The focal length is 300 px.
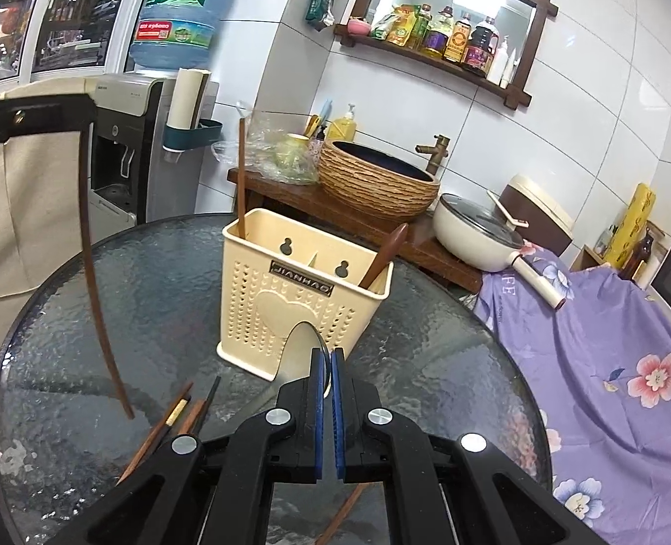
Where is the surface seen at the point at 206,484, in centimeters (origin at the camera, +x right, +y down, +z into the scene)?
(-3.4, 5.6, 6.1)

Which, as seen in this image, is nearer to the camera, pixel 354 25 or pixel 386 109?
pixel 354 25

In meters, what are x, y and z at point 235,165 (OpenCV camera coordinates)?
(-0.298, -0.326, 0.841)

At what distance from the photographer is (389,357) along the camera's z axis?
1.330 ft

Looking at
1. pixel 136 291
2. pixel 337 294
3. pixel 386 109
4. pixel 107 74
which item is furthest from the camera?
pixel 386 109

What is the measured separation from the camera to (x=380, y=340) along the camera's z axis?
1.404 ft

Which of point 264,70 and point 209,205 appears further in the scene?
point 209,205

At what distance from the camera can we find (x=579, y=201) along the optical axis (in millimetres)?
905

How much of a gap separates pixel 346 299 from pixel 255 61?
0.855 meters

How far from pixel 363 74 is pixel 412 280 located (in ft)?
2.912

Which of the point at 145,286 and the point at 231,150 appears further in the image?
the point at 231,150

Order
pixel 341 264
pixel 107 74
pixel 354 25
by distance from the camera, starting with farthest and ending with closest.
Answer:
pixel 354 25 > pixel 107 74 > pixel 341 264

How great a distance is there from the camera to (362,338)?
1.379ft

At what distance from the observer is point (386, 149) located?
111.1 centimetres

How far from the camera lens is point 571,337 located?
576 mm

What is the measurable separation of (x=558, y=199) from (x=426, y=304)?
34.97 inches

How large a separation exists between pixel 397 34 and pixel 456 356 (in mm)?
1052

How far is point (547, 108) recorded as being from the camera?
0.814 metres

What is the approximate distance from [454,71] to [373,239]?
2.341ft

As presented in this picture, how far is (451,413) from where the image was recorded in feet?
1.134

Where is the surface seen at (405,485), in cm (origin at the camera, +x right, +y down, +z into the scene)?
(1.6, 4.7, 5.3)

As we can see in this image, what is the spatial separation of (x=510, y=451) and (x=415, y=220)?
2.438ft

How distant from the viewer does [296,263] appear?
230 millimetres
